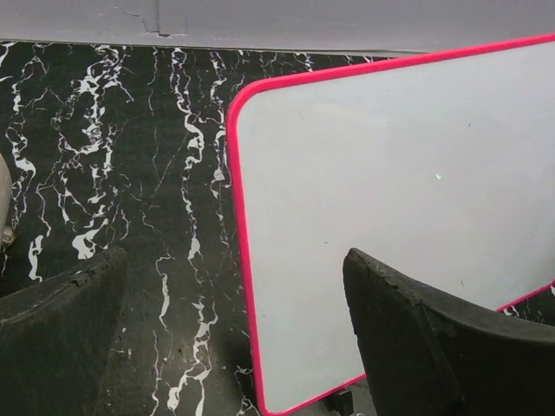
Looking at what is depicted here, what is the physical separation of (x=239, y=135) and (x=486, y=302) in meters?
0.37

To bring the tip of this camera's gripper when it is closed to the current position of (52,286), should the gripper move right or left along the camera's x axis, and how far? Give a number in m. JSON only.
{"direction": "left", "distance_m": 0.042}

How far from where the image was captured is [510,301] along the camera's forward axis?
46.6 cm

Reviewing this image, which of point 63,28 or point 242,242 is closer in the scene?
point 242,242

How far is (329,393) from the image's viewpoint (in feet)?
1.21

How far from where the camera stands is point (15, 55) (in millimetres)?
517

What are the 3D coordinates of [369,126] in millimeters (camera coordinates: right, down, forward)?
(62, -55, 264)

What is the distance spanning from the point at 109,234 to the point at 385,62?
0.34m

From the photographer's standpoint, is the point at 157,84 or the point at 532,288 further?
the point at 157,84

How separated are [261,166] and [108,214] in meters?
0.28

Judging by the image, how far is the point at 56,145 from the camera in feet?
1.52

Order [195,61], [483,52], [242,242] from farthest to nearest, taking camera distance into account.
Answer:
[195,61], [483,52], [242,242]

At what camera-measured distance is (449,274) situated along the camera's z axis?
38.2 cm

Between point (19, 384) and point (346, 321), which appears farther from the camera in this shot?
point (346, 321)

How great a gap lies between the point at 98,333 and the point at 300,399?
0.939ft

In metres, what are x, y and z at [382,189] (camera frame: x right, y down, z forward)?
(0.079, -0.014, 0.293)

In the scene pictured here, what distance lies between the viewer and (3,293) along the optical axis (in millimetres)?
364

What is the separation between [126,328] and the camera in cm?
37.8

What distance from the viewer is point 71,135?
47.4cm

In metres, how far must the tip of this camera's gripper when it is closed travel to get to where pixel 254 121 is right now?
0.10

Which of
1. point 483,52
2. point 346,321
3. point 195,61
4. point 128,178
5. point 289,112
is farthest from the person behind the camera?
point 195,61

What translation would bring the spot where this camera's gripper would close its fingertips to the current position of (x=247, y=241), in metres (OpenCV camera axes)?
(-0.003, 0.003, 0.104)

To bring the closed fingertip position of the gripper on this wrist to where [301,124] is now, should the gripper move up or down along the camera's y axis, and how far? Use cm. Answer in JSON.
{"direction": "up", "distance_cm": 7.1}

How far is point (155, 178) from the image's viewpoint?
0.47 metres

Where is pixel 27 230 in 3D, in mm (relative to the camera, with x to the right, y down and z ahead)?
(-287, 25, 401)

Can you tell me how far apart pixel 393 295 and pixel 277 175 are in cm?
15.1
